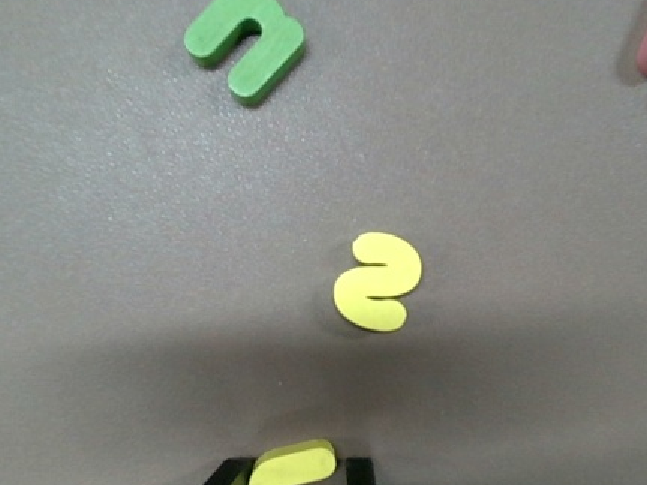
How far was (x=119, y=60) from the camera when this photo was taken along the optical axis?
150mm

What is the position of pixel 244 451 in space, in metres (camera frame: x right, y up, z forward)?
(-0.021, -0.055, 0.150)

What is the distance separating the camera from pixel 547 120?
15.7 cm

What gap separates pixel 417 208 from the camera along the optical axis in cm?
15.4

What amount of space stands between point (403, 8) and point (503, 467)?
126mm

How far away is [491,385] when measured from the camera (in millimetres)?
155

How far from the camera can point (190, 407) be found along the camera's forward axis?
15.0 cm

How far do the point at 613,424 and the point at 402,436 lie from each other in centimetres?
5.9

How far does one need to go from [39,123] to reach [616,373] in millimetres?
167

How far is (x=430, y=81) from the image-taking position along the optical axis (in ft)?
0.509

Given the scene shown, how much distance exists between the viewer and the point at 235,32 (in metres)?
0.147

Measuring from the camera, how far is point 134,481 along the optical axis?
0.149m

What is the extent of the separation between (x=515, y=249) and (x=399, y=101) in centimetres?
5.0

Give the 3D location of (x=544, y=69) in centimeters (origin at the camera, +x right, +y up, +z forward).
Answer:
(5.9, 4.6, 15.7)

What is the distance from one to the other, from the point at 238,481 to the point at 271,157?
0.274ft

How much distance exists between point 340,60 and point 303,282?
5.9 cm

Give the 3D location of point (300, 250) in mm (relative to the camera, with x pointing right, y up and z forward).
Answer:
(-6, -2, 152)

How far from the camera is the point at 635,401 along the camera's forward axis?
157 millimetres
